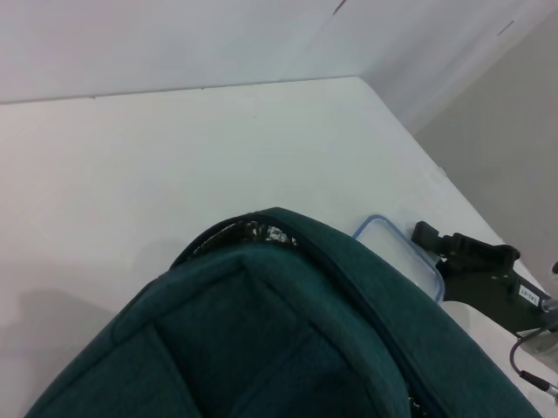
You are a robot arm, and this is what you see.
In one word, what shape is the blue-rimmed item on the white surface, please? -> Rectangular
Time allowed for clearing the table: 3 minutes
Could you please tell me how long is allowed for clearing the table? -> The time allowed for clearing the table is 3 minutes.
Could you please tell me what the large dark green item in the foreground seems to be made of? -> Woven fabric
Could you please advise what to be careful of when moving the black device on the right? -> Avoid tugging its cable
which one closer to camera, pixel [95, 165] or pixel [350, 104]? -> Pixel [95, 165].
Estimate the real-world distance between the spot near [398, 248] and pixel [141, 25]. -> I'd say 14.3 inches.
